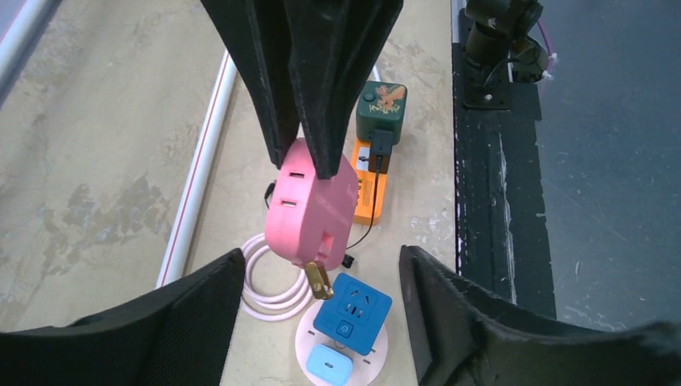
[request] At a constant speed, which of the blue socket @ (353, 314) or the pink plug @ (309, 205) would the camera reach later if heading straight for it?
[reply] the blue socket
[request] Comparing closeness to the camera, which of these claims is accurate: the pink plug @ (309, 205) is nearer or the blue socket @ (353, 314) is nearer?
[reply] the pink plug is nearer
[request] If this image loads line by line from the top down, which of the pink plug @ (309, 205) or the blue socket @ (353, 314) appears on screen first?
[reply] the pink plug
